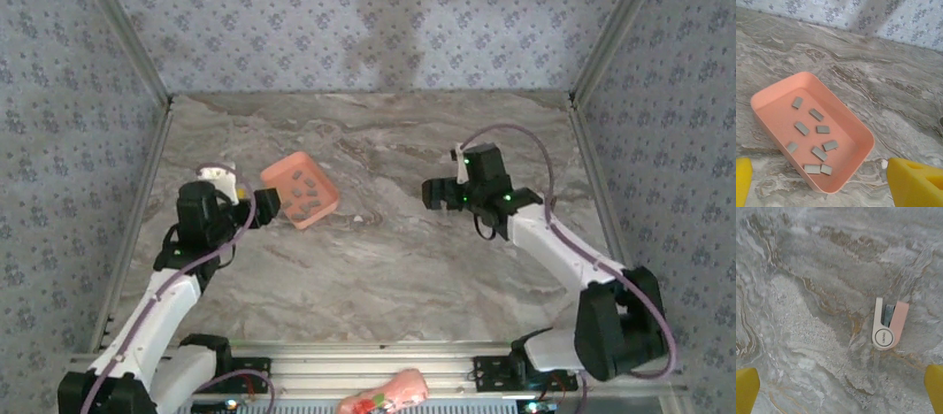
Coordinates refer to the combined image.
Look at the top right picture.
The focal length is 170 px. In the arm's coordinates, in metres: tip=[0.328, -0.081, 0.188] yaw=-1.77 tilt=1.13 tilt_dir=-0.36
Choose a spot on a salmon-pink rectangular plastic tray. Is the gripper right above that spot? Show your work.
Salmon-pink rectangular plastic tray: pixel (758, 101)
Going straight down, the gripper lands at: (779, 205)
Gap right in the picture ≈ -0.056 m
Gap up in the picture ≈ 0.140 m
Picture right, in the arm's axes = (cos(yaw), sin(yaw)) = (cos(-1.77), sin(-1.77)) = (-0.198, -0.980)
Picture up, in the arm's axes = (-sin(yaw), cos(yaw)) = (0.980, -0.198)
Move = gap right × picture right + gap up × picture up = -0.056 × (-0.198, -0.980) + 0.140 × (0.980, -0.198) = (0.148, 0.027) m
Goal = tip + move = (0.328, -0.081) + (0.148, 0.027) = (0.476, -0.054) m
Length of the move = √(0.148² + 0.027²) = 0.150 m
Lined up (within 0.02 m)? 0.150 ≥ 0.02, so no
